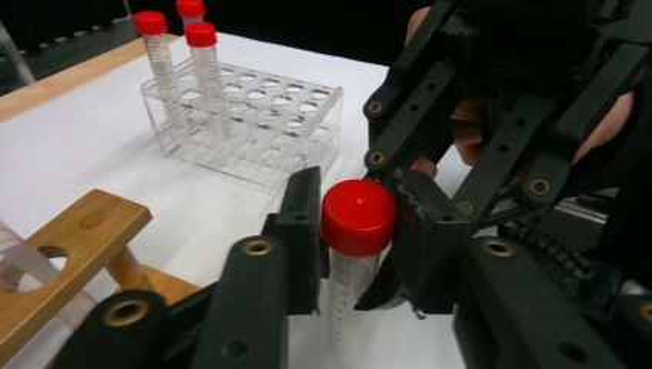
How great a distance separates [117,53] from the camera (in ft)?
1.751

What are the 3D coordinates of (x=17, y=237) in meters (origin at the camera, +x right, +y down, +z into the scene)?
(-0.115, 0.020, 0.124)

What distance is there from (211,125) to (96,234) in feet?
0.482

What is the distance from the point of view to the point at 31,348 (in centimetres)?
19.4

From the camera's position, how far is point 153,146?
1.102 feet

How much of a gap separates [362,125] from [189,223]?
0.215 m

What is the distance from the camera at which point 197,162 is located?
0.318 meters

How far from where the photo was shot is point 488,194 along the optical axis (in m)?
0.106

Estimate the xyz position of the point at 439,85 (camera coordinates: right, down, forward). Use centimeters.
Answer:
(4.4, -3.9, 12.8)

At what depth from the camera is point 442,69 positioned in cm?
13.0

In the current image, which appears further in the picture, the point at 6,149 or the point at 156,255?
the point at 6,149

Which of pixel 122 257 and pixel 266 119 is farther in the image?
pixel 266 119

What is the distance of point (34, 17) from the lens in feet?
5.727

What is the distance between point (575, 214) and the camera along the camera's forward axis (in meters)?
1.180

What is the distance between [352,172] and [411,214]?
0.801ft

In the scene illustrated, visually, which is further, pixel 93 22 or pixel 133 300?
pixel 93 22

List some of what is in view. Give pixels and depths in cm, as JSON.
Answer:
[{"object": "red-capped plastic test tube", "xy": [355, 231], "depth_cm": 8.4}]

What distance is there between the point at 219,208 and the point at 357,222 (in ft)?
0.721
